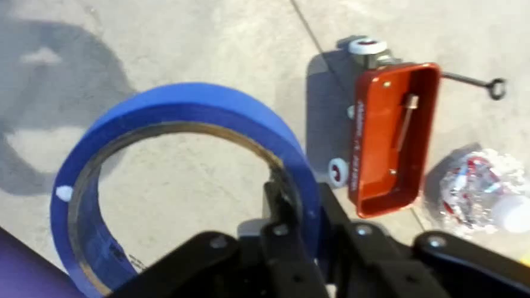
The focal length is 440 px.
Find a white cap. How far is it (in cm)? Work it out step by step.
Location: (518, 214)
Opposite edges: (517, 195), (517, 233)
Size in pixels = 233 - 195 = 38 px
Physical size ≈ 2.7 cm
Depth = focal length × physical size / size in pixels = 440 × 2.7 / 38 = 31.3 cm
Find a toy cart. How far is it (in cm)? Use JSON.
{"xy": [396, 139], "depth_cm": 29.3}
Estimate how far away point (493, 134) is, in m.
0.344
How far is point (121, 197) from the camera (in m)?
0.285
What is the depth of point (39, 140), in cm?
25.5
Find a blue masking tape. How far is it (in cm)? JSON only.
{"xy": [189, 94], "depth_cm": 14.0}
